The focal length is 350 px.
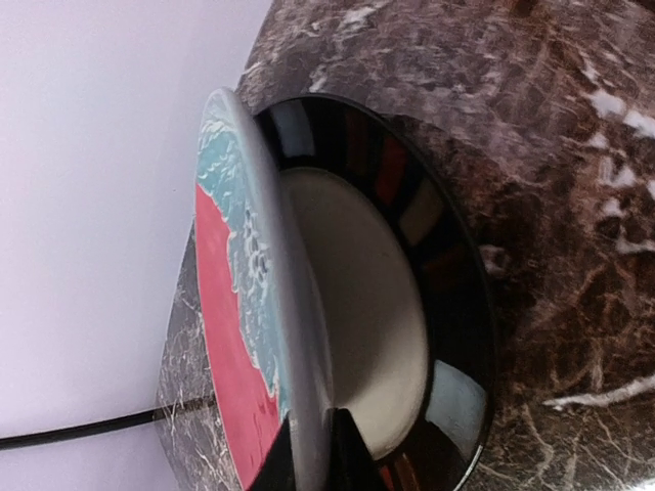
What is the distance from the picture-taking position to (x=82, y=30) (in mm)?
178

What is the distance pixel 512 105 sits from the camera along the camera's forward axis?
0.10 metres

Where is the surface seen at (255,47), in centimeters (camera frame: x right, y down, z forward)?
(-4.5, -14.3, 22.3)

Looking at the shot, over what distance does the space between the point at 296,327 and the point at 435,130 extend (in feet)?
0.31

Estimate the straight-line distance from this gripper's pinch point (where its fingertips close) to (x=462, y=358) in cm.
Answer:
5.5

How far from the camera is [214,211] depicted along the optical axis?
0.20 metres

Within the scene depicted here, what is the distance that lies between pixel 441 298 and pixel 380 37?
0.12 metres

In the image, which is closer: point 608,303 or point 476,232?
point 608,303

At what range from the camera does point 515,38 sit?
9.2cm

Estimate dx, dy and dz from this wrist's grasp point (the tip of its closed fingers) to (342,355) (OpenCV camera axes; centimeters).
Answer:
(1.1, 0.0, 6.8)

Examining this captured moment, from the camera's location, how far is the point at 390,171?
128 mm

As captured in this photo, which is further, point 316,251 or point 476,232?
point 316,251

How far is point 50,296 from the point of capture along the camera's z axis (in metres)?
0.35

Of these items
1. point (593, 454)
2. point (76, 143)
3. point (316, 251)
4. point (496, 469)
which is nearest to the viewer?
point (593, 454)

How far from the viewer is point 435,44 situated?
0.385 feet

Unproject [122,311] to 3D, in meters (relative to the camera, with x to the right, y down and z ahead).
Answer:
(-0.287, 0.096, 0.454)

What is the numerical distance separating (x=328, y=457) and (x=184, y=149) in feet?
1.01

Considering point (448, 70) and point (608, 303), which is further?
point (448, 70)

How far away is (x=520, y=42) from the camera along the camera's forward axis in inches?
3.58

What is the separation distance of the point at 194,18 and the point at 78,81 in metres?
0.10

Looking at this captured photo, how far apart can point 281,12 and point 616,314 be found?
9.39 inches

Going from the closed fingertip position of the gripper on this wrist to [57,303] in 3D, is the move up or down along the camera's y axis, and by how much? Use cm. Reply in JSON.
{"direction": "down", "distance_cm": 2.4}

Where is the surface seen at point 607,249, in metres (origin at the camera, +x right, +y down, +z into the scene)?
(0.085, 0.001, 0.079)

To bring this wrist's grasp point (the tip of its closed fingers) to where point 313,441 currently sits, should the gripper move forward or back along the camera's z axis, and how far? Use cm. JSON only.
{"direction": "back", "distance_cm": 2.6}

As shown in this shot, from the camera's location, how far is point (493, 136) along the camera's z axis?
4.15 inches

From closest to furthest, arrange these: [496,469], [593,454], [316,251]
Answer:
[593,454]
[496,469]
[316,251]

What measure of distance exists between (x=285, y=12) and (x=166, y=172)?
0.20 m
